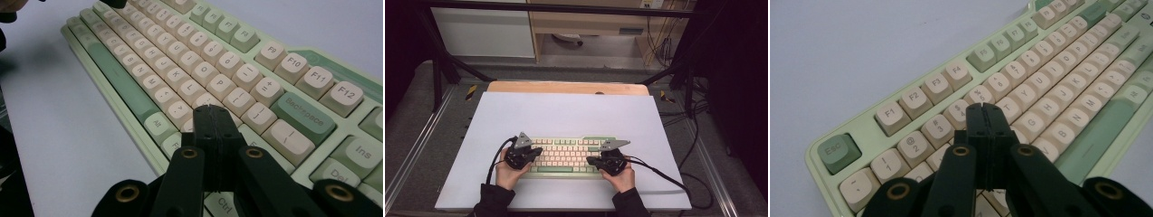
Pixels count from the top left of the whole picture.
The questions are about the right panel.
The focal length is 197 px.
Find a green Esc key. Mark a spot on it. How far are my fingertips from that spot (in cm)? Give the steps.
Where the fingertips would meet: pixel (978, 121), depth ≈ 11.4 cm
Green Esc key: pixel (838, 151), depth ≈ 11.4 cm
Ahead = object depth − fingertip depth = 11.4 − 11.4 = 0.0 cm
Right of the fingertips ≈ -8.1 cm
Down from the fingertips ≈ 1.8 cm
Distance = √(ahead² + right² + down²) = √(0.0² + (-8.1)² + 1.8²) = 8.3 cm
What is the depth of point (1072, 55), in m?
0.169
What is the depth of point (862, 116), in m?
0.134
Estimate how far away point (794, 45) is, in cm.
21.0
